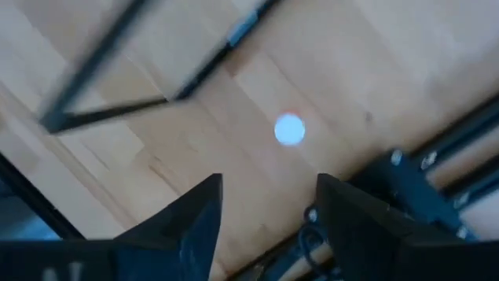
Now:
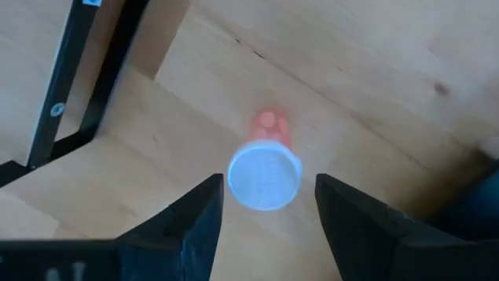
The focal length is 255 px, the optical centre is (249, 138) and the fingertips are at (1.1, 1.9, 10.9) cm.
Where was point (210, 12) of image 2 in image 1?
[274, 56]
